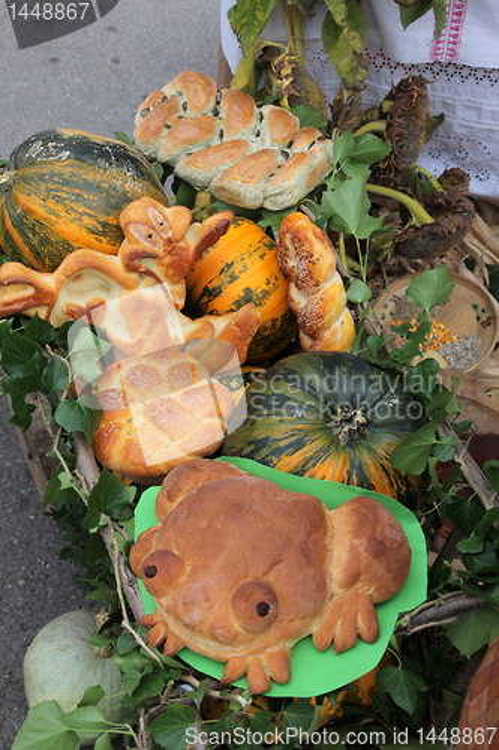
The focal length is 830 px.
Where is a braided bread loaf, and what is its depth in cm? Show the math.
Pixel: (231, 143)
Edge pixels: (138, 110), (322, 177)
Size in pixels = √((322 - 138)² + (177 - 110)²) = 196 px
True size ≈ 32.8 cm
Depth = focal length · true size / size in pixels = 830 · 32.8 / 196 = 138.9 cm
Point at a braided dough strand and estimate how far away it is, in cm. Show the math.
Pixel: (313, 285)
Edge pixels: (292, 213), (333, 350)
Size in pixels = √((333 - 292)² + (350 - 213)²) = 143 px
True size ≈ 21.4 cm
Depth = focal length · true size / size in pixels = 830 · 21.4 / 143 = 124.2 cm
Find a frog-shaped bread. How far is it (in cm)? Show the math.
Pixel: (262, 570)
Edge pixels: (131, 561), (406, 576)
Size in pixels = √((406 - 131)² + (576 - 561)²) = 275 px
True size ≈ 31.4 cm
Depth = focal length · true size / size in pixels = 830 · 31.4 / 275 = 94.8 cm
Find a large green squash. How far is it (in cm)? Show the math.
Pixel: (328, 422)
Edge pixels: (239, 404), (411, 434)
Size in pixels = √((411 - 239)² + (434 - 404)²) = 175 px
True size ≈ 24.5 cm
Depth = focal length · true size / size in pixels = 830 · 24.5 / 175 = 116.2 cm
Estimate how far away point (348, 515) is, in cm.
100.1
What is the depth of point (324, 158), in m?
1.370
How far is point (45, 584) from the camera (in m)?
1.606
